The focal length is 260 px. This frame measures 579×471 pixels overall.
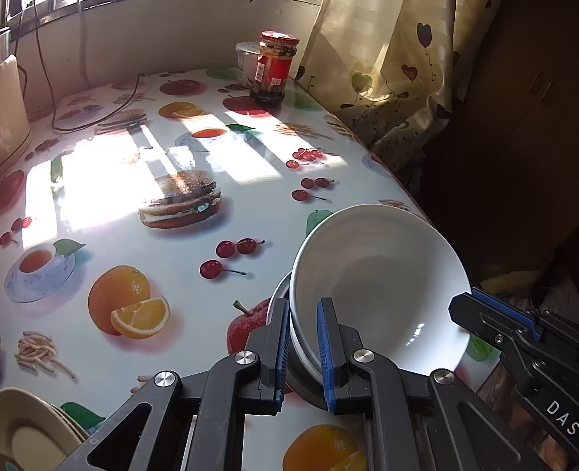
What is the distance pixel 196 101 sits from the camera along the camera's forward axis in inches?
15.90

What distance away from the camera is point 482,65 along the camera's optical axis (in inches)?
23.58

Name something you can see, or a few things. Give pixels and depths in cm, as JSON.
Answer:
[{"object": "large white bowl", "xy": [379, 287], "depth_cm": 16.3}, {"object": "red-lidded jar", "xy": [274, 67], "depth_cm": 37.7}, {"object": "curtain", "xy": [379, 40], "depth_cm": 42.1}]

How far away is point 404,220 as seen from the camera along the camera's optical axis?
6.06 inches

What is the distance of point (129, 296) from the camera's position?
0.637ft

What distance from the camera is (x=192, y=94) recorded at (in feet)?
1.38

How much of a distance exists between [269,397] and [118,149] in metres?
0.36

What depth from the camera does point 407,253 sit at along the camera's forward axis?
159 millimetres

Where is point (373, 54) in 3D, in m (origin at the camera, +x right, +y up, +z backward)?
(0.177, 0.395, -0.447)

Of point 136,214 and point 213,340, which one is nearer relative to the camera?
point 213,340

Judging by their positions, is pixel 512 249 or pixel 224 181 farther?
pixel 512 249

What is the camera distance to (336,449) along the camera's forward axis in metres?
0.15

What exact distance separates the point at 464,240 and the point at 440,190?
8.97 inches

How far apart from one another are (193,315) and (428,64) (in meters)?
0.70

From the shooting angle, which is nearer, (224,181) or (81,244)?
(81,244)

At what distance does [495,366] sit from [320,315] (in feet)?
0.98

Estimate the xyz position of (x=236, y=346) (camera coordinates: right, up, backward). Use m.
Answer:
(-0.043, -0.089, -0.195)

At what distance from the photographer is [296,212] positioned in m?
0.29
